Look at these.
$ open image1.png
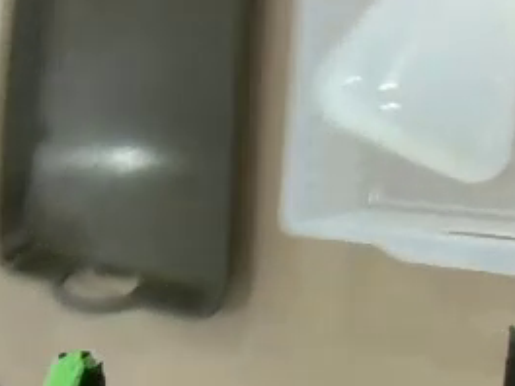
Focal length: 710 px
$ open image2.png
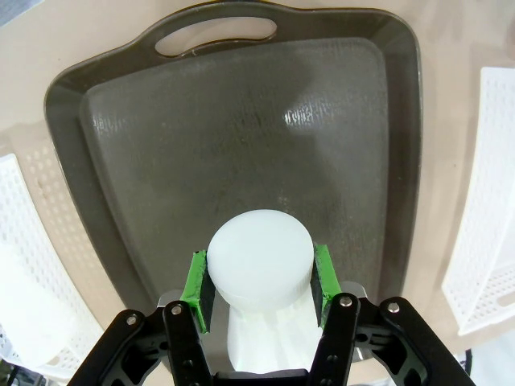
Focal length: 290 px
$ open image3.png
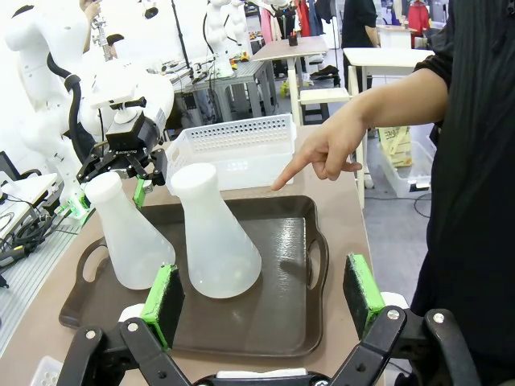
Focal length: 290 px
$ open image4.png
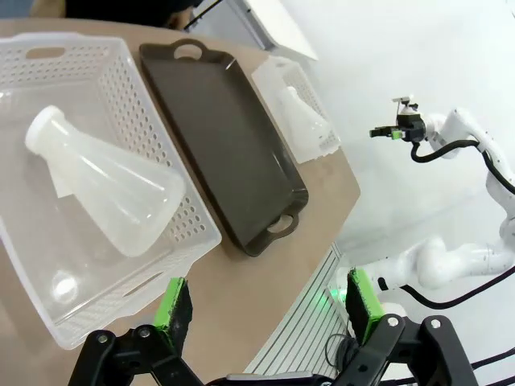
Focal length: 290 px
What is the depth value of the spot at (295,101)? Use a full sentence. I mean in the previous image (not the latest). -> Along the camera's viewing axis, the spot at (295,101) is 169.9cm out.
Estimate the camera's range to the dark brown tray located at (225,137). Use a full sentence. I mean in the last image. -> The camera is separated from the dark brown tray located at (225,137) by 53.1cm.
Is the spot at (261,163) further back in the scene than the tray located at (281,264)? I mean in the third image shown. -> Yes
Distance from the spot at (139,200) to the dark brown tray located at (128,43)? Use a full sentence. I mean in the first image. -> A string stretched from the dark brown tray located at (128,43) to the spot at (139,200) would measure 12.3cm.
